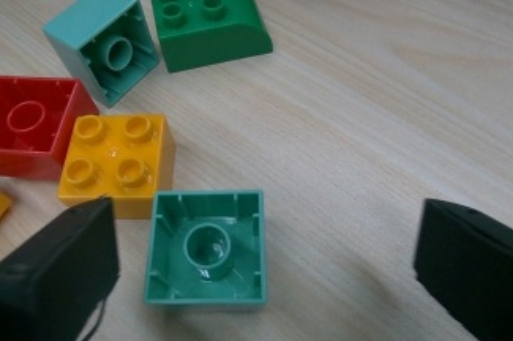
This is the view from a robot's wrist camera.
(1) If the image were rotated a full 360 degrees, which side would the pale teal brick near column 103, row 48 be on, right or left?
(A) right
(B) left
Solution: (B) left
(2) If the sea-green brick near column 207, row 250 should be pushed toward the red brick near column 29, row 134, do the fingers go on its left or right side in the camera image?
(A) left
(B) right
Solution: (B) right
(3) In a mirrored copy of this image, which would be further right, the sea-green brick near column 207, row 250 or the yellow-orange brick near column 116, row 161?
(A) the sea-green brick
(B) the yellow-orange brick
Solution: (B) the yellow-orange brick
(4) From which side of the photo should a sideways-moving cover start so that the yellow-orange brick near column 116, row 161 stays visible longer than the red brick near column 29, row 134, right or left?
(A) right
(B) left
Solution: (B) left
